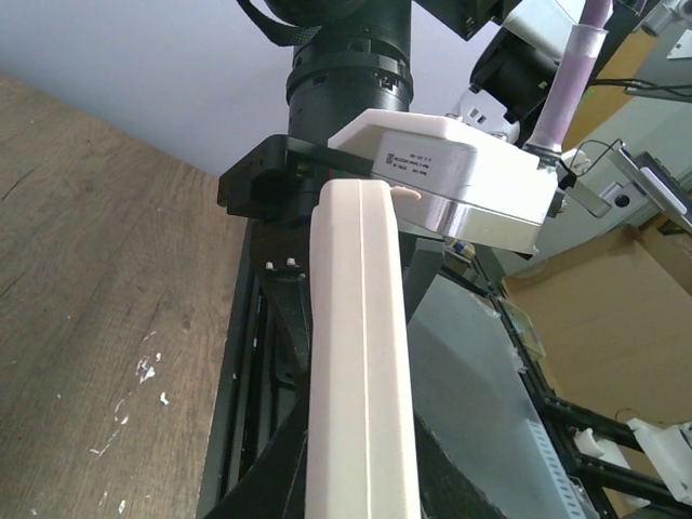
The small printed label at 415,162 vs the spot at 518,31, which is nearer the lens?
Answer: It looks like the small printed label at 415,162 is nearer.
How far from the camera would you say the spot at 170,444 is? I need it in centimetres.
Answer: Roughly 34.6 centimetres.
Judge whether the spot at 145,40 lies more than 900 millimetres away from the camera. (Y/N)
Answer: N
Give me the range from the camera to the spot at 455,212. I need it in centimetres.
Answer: Roughly 11.1 centimetres.
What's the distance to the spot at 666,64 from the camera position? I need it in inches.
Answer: 27.6 inches from the camera.
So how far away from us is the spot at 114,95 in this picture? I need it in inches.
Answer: I'd estimate 25.1 inches.
